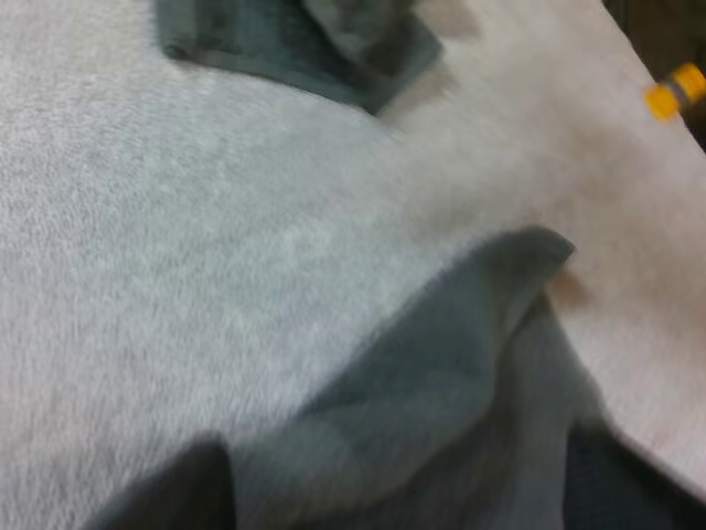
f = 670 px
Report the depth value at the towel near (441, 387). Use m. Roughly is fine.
About 0.29 meters
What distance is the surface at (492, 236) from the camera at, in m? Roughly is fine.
About 0.36 meters
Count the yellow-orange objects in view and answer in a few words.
One
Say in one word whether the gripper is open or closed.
Open
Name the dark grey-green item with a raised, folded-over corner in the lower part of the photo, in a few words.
A cloth or towel
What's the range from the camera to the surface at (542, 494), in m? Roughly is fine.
About 0.30 meters
